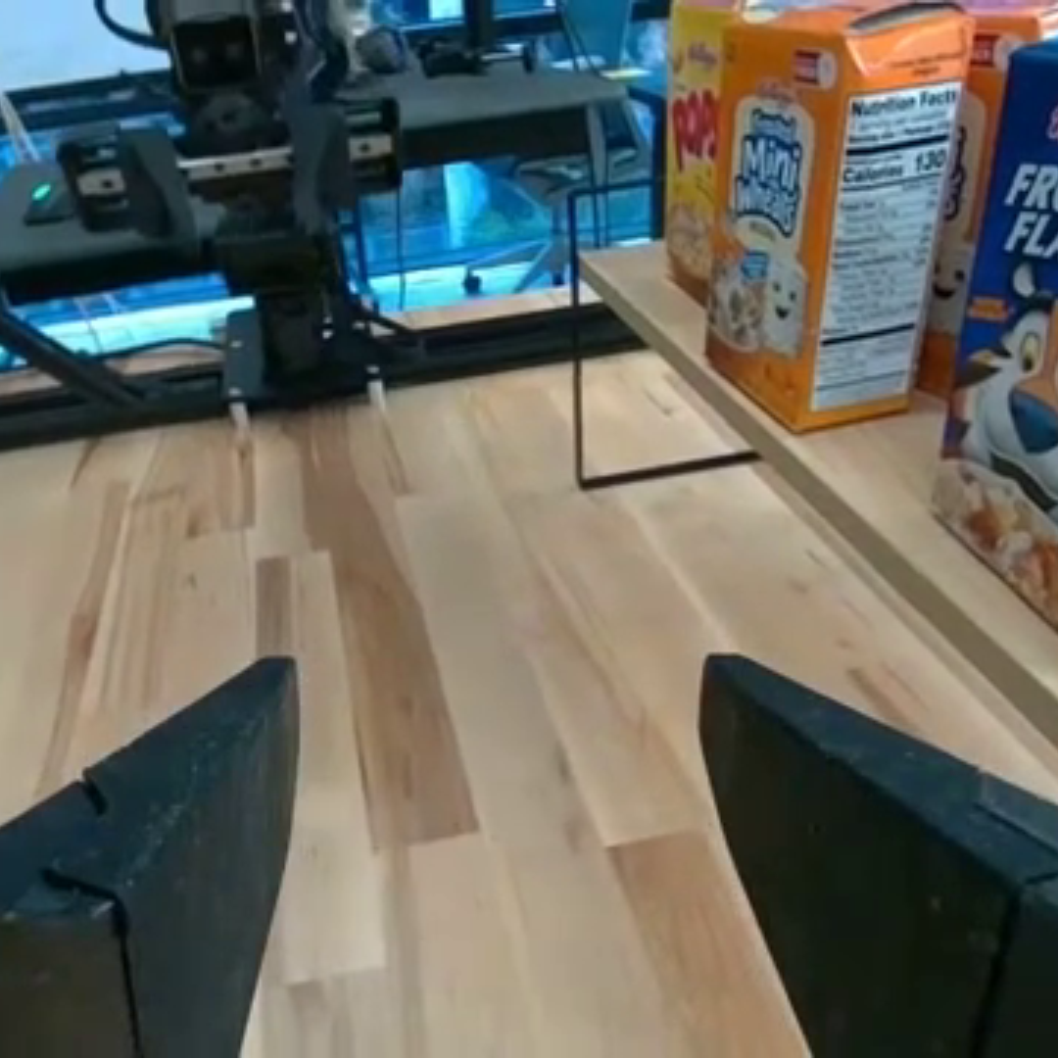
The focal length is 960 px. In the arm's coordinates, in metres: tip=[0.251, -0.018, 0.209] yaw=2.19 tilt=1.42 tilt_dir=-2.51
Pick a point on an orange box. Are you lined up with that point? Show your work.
Orange box: at (844, 77)
Where the gripper would land if lowered vertically: below the image
Gap right in the image ≈ 0.110 m
Gap up in the image ≈ 0.201 m
Image right, in the arm's axes = (cos(yaw), sin(yaw)) = (cos(2.19), sin(2.19)) = (-0.580, 0.814)
Image up, in the arm's axes = (-sin(yaw), cos(yaw)) = (-0.814, -0.580)
Move = gap right × image right + gap up × image up = 0.110 × (-0.580, 0.814) + 0.201 × (-0.814, -0.580) = (-0.227, -0.027) m
Goal = tip + move = (0.251, -0.018) + (-0.227, -0.027) = (0.024, -0.045) m
Length of the move = √((-0.227)² + (-0.027)²) = 0.229 m
Lined up (within 0.02 m)? 0.229 ≥ 0.02, so no
